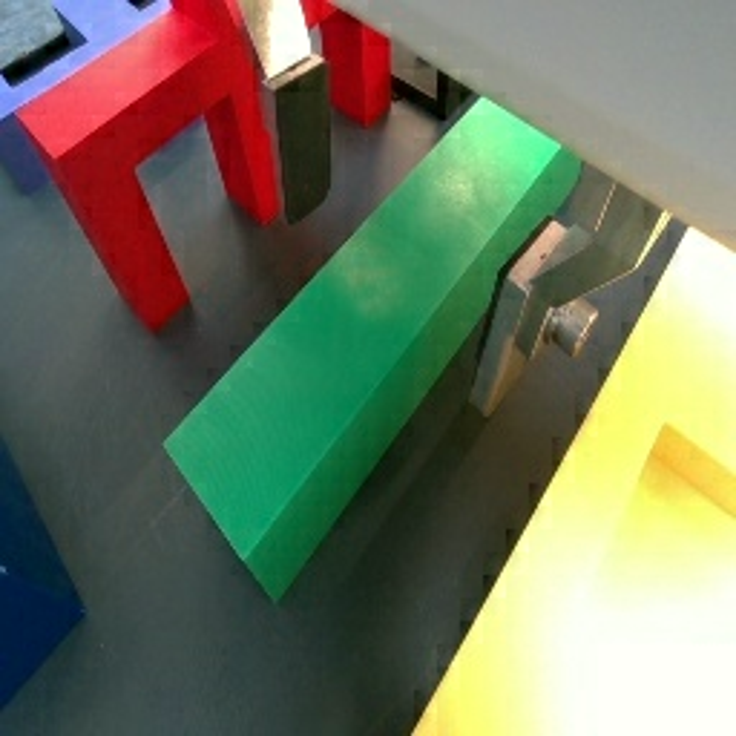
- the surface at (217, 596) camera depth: 14 centimeters
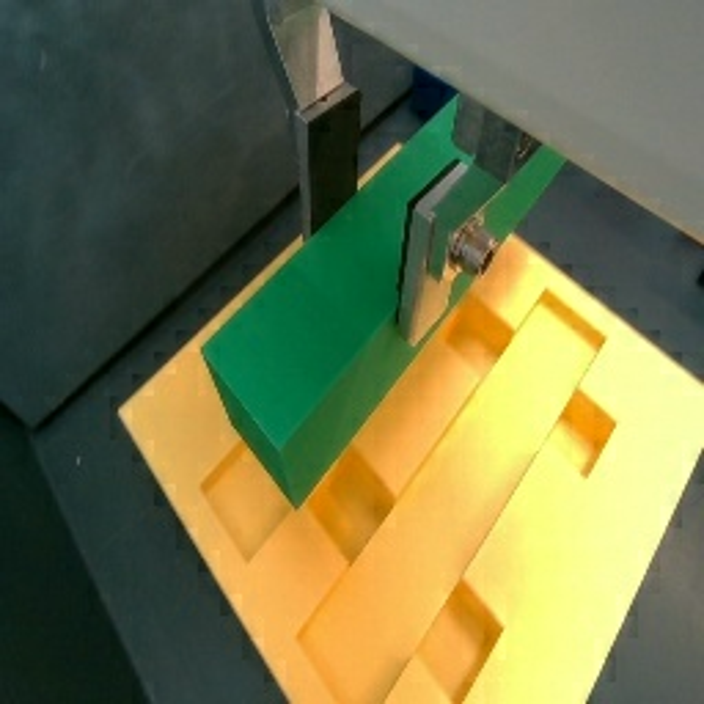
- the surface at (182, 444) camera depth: 22 centimeters
